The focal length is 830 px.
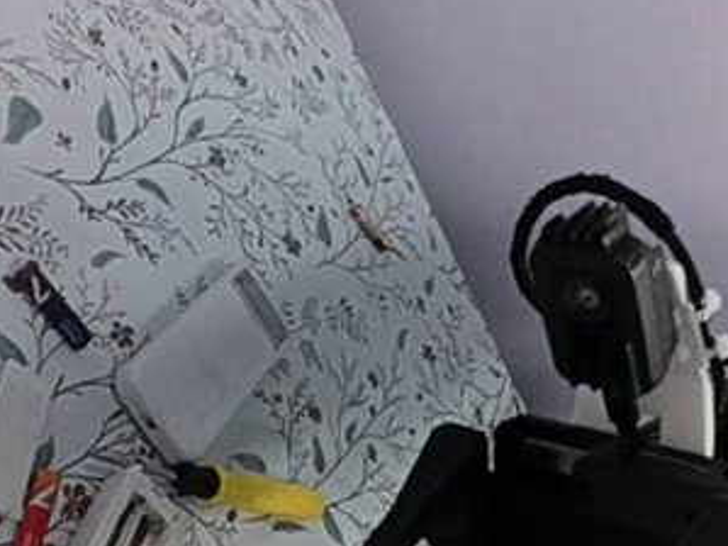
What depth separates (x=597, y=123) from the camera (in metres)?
0.745

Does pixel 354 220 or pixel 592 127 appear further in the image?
pixel 592 127

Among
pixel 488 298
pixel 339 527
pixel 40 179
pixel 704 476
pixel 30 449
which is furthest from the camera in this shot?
pixel 488 298

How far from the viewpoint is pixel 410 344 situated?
61.8 cm

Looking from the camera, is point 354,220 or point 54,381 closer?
point 54,381

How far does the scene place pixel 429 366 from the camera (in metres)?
0.628

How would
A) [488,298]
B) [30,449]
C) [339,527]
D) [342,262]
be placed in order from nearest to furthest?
[30,449] < [339,527] < [342,262] < [488,298]

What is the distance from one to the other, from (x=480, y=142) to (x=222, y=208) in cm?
37.4

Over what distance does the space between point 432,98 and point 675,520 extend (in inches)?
24.78

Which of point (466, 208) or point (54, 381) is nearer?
point (54, 381)

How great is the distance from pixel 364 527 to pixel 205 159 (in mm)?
237

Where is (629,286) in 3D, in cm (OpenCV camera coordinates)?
(7.2, 0.3, 21.8)

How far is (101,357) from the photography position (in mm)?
356

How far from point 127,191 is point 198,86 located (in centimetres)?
12.7

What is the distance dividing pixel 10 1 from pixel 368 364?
0.320m

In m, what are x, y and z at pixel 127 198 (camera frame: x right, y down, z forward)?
(-0.121, -0.039, 0.417)

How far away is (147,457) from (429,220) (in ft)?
1.490

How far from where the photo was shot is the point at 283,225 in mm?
538

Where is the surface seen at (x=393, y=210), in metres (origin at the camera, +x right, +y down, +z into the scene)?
(0.024, -0.052, 0.695)

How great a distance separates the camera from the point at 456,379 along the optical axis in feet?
2.179

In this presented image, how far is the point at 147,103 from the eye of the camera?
464mm

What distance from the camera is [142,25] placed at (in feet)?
1.605

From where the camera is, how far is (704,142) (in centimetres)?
70.8
